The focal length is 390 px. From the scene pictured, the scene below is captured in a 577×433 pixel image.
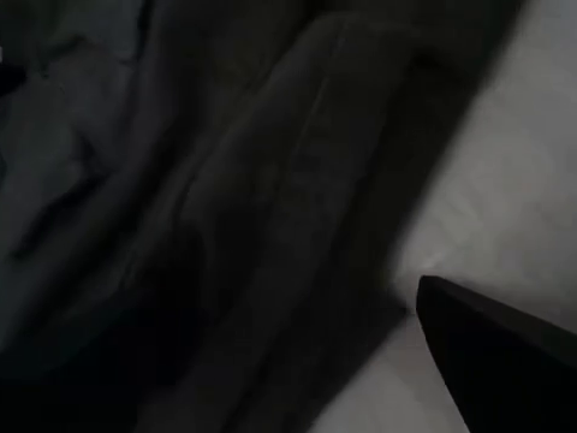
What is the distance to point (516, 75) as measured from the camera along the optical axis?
11.4 cm

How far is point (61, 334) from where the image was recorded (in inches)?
2.51

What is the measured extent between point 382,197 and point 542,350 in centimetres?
6.5

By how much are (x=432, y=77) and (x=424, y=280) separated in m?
0.06

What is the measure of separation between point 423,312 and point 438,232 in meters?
0.03

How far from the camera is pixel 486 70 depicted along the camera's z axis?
0.12 m

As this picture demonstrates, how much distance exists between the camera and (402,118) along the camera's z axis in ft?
0.41

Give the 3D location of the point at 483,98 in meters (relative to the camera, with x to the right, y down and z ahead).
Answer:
(0.056, -0.034, 0.117)

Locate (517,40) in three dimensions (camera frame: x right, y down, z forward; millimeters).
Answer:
(63, -49, 114)

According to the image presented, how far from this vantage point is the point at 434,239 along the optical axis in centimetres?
12.1

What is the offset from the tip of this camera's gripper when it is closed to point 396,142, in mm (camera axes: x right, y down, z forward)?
(33, -42, 14)

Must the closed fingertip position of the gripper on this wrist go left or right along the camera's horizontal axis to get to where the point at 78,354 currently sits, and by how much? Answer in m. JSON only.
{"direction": "left", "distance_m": 0.034}

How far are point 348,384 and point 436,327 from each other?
45 millimetres

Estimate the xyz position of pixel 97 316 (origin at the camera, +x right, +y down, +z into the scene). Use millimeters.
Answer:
(-37, 19, 72)

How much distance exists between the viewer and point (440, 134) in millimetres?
122

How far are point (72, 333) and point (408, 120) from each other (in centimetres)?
10.8

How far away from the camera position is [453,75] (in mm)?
121

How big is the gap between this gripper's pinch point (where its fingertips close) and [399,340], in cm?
4.0

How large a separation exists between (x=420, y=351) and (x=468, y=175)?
2.13 inches

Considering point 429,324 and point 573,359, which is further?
point 429,324

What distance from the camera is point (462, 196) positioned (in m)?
0.12

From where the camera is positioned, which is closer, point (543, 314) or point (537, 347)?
point (537, 347)

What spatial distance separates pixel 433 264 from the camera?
12.1cm

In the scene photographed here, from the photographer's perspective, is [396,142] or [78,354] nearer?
[78,354]
